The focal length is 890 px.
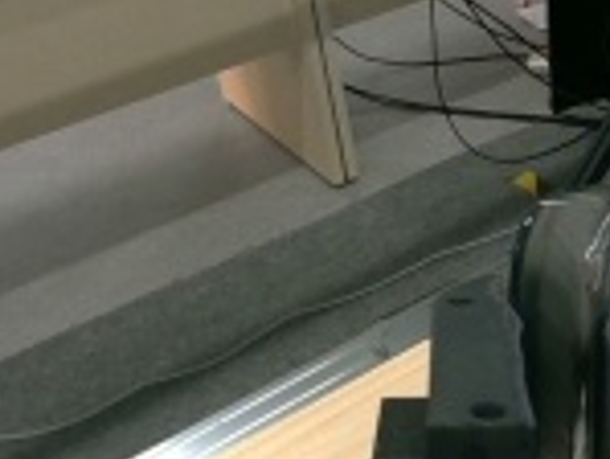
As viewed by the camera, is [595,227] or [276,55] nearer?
[595,227]

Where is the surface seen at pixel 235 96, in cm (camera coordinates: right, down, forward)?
(-15.3, -31.5, 222.9)

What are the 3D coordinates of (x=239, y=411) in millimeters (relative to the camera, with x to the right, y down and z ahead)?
(-97, 288, 1425)

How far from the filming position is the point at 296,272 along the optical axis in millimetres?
1701

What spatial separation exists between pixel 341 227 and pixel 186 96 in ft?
2.634

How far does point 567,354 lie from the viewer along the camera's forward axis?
0.096 meters

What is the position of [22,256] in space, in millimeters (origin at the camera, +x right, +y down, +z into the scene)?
(-555, 59, 1930)

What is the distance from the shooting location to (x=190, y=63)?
1.668 metres

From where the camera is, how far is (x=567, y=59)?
1626 millimetres

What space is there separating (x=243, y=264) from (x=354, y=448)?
4.285 feet

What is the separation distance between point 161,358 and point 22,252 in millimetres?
521

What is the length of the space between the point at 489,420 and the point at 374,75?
89.13 inches

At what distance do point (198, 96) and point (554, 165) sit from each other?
998 mm

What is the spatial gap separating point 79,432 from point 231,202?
63.1 cm

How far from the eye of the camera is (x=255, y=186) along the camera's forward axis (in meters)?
1.986

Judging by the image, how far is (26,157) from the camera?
7.500ft

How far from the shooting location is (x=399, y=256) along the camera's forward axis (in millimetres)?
1677

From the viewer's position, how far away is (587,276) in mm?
96

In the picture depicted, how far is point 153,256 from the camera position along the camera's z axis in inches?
72.36
